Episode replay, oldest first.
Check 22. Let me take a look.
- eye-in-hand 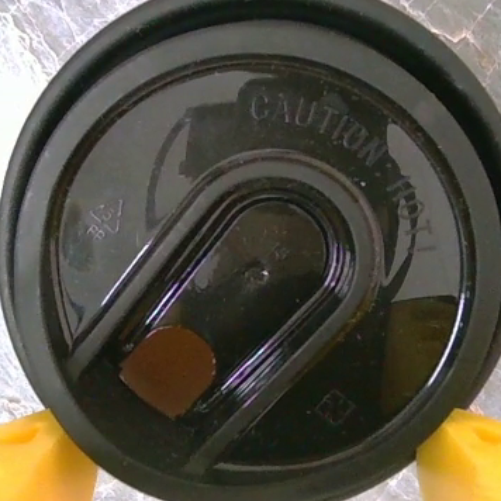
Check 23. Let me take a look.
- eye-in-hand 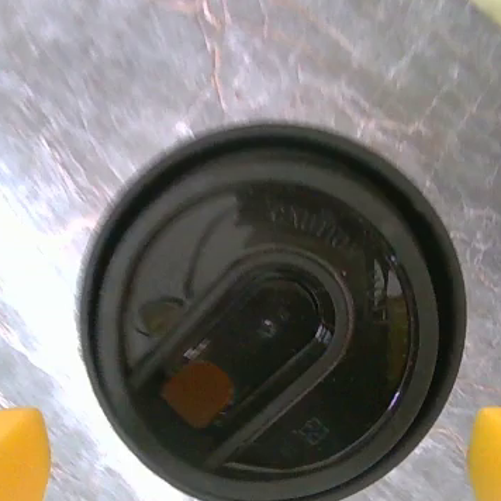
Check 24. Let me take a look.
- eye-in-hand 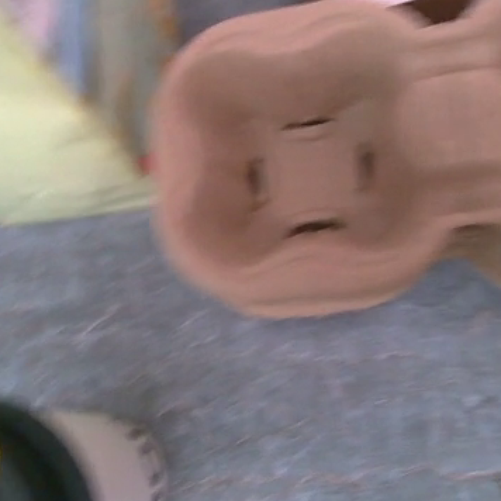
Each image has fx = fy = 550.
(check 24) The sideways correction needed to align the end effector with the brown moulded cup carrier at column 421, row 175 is 53 mm to the right.
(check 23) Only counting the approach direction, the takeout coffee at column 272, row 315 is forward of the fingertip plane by 27 mm.
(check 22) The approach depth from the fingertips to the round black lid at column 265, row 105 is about 10 mm.
